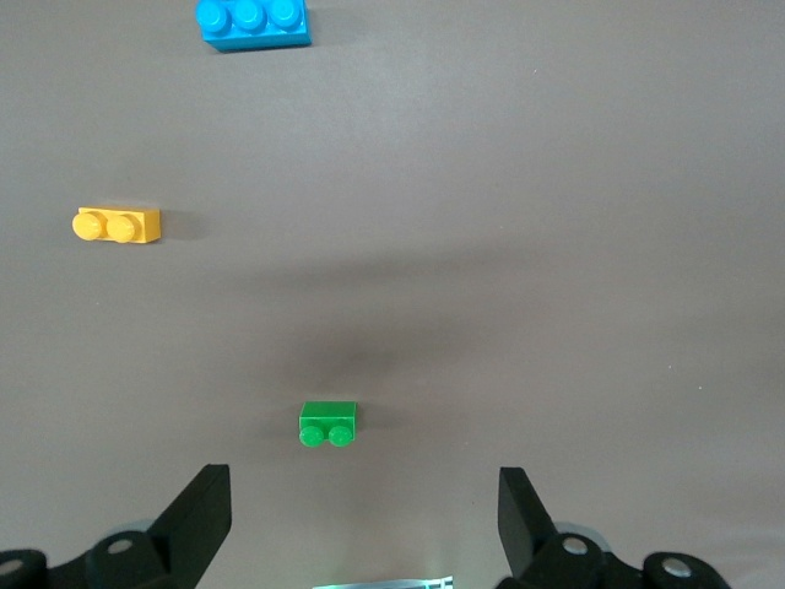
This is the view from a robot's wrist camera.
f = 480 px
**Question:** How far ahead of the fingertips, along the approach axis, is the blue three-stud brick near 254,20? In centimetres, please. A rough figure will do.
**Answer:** 27 centimetres

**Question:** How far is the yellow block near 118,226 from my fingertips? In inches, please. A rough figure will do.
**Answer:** 16 inches

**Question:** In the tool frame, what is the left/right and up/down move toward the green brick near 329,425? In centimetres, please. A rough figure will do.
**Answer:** 7 centimetres left / 12 centimetres down

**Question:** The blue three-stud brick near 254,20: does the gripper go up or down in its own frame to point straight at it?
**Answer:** up

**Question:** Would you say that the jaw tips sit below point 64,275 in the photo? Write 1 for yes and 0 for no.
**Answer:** 1

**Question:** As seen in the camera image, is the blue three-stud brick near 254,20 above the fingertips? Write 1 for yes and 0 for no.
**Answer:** 1

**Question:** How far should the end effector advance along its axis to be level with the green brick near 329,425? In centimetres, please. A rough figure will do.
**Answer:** 37 centimetres

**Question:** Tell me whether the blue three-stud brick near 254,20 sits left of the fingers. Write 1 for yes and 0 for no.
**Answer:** 1

